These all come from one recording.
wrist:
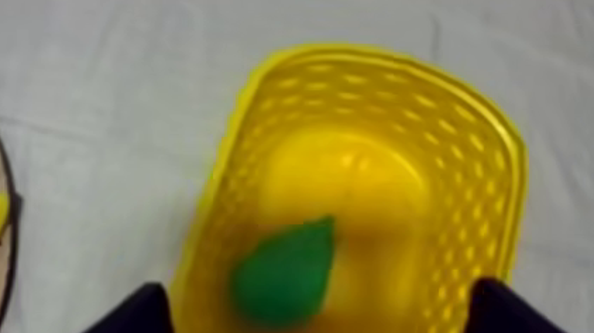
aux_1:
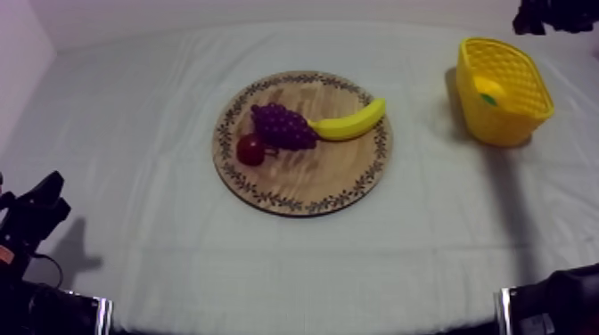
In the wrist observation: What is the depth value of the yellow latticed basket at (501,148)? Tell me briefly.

Looks like 13.0 in.

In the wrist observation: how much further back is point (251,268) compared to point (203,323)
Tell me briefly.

2.0 in, approximately.

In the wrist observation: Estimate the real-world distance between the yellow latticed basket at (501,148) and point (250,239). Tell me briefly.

Around 7.0 in, point to point.

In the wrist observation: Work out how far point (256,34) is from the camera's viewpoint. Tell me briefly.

Maybe 16.8 in.

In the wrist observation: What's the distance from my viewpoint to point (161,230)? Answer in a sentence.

That's 15.0 in.

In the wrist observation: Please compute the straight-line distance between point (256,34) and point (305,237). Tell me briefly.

Just about 6.8 in.

